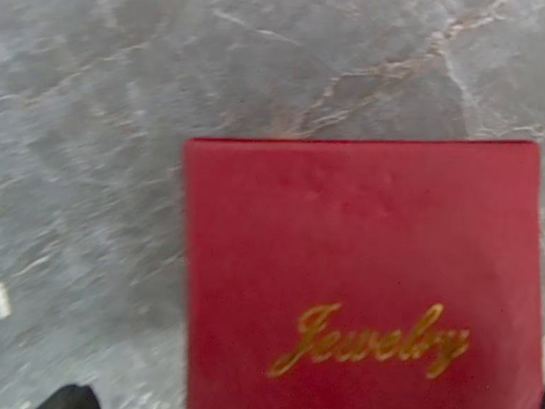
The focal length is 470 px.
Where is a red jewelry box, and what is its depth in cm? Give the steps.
Position in the image: (364, 253)
Endpoints: (188, 350), (541, 350)
Span in pixels = 541 - 188 = 353 px
Real span ≈ 8.5 cm
Distance = focal length · real span / span in pixels = 470 · 8.5 / 353 = 11.3 cm
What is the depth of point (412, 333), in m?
0.11
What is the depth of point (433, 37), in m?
0.15
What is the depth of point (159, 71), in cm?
14.1
